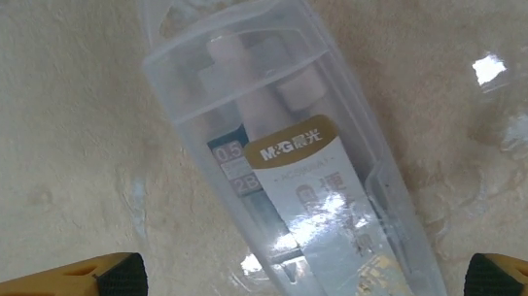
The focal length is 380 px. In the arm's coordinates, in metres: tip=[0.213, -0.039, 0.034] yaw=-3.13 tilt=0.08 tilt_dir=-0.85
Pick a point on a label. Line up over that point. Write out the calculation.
Label: pixel (329, 233)
Going straight down, the gripper lands at: (306, 251)
Offset right in the picture ≈ 0.006 m
Offset up in the picture ≈ 0.006 m
Picture right, in the arm's axes = (cos(yaw), sin(yaw)) = (cos(-3.13), sin(-3.13)) = (-1.000, -0.012)
Picture up, in the arm's axes = (-sin(yaw), cos(yaw)) = (0.012, -1.000)
Move = offset right × picture right + offset up × picture up = 0.006 × (-1.000, -0.012) + 0.006 × (0.012, -1.000) = (-0.006, -0.006) m
Goal = tip + move = (0.213, -0.039) + (-0.006, -0.006) = (0.207, -0.045) m
Length of the move = √((-0.006)² + (-0.006)²) = 0.008 m
Lined up already (within 0.02 m)? 0.008 < 0.02, so yes
